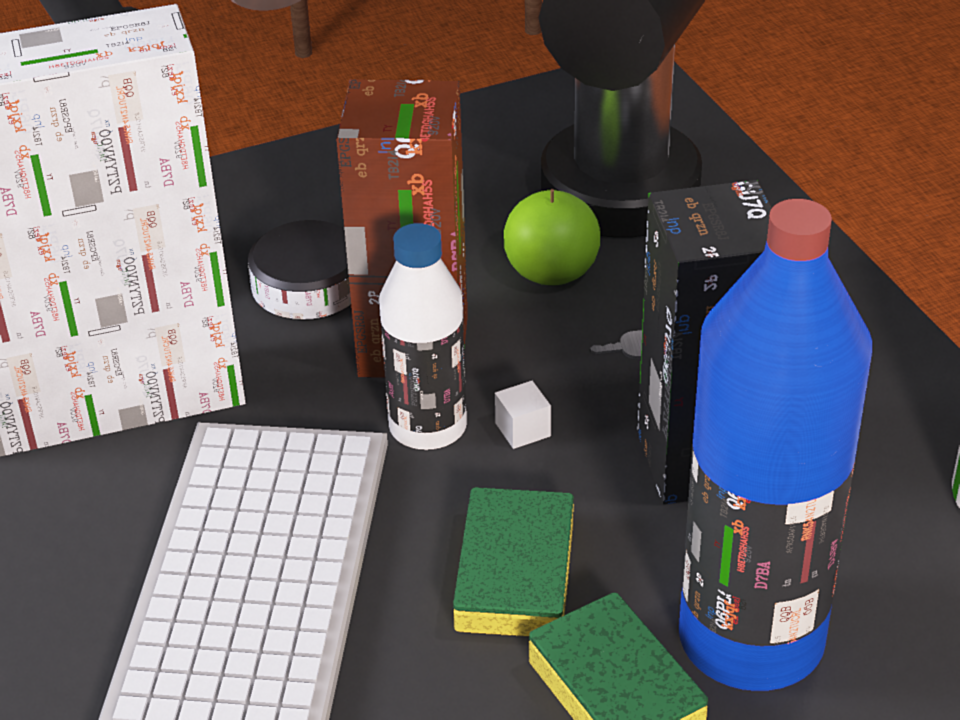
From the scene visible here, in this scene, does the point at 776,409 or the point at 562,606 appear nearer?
the point at 776,409

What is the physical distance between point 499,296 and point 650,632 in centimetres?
36.2

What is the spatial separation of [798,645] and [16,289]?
53.0 centimetres

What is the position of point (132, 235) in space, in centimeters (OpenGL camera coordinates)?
(-22.0, 7.9, -113.1)

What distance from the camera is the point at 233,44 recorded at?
9.646 ft

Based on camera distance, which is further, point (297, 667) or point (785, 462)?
point (297, 667)

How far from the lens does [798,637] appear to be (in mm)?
1022

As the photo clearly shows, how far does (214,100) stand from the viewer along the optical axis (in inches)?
110.73

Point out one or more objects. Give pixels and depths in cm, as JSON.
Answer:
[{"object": "can", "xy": [301, 270], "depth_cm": 130.3}, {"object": "bottle", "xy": [423, 343], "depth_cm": 114.7}]

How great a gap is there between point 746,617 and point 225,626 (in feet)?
1.016

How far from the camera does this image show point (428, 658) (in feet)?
3.514

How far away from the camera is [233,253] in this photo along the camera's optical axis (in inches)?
54.28

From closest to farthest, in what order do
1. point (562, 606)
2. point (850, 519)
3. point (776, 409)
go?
point (776, 409) < point (562, 606) < point (850, 519)

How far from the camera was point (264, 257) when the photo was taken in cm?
131.6

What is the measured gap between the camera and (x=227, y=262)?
1.370 m

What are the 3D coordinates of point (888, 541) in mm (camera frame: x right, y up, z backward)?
(259, -115, -1134)

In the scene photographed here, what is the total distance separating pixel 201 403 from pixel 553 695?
1.127 ft

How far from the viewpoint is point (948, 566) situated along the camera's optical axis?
1.117 m
